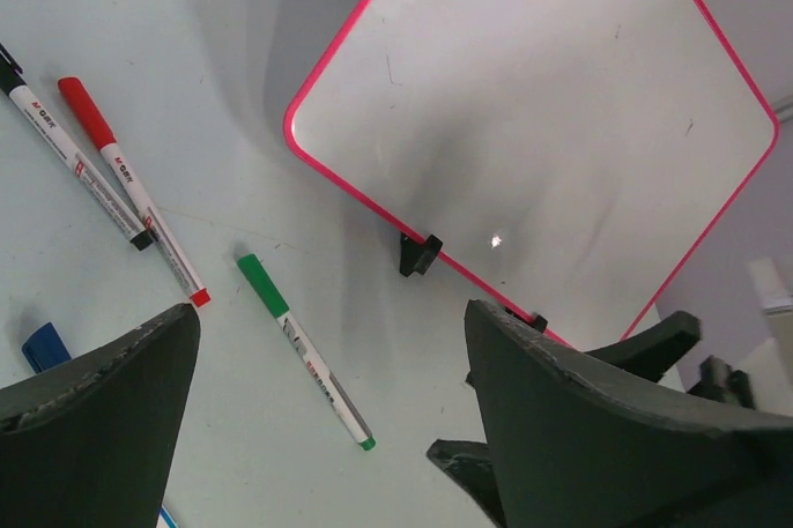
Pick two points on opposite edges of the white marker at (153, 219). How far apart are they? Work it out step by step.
True size ~ 14.2 cm
Endpoints: (65, 78), (205, 302)
Size in the image = sqrt((205 - 65)**2 + (302 - 78)**2) = 264 px
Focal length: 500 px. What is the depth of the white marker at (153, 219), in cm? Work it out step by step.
Distance from the camera = focal length * true size / size in the image = 500 * 14.2 / 264 = 26.9 cm
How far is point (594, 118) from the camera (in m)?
0.413
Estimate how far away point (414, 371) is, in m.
0.370
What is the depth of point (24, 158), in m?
0.242
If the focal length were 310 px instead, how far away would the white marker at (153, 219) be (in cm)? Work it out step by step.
Distance from the camera = focal length * true size / size in the image = 310 * 14.2 / 264 = 16.7 cm
